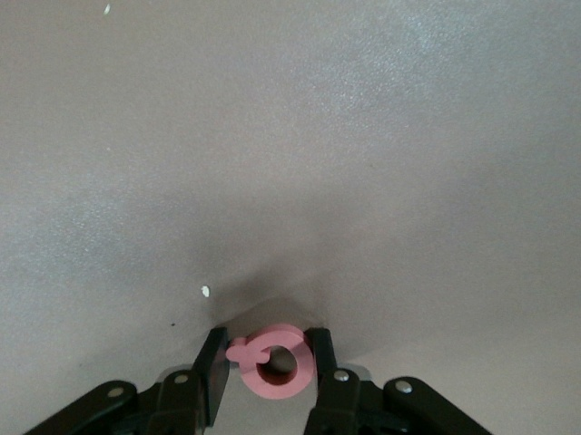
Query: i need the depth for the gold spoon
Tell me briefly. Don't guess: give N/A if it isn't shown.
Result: N/A
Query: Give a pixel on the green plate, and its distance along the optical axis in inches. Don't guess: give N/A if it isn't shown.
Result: N/A
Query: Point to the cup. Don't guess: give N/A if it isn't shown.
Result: N/A
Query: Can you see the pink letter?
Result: yep
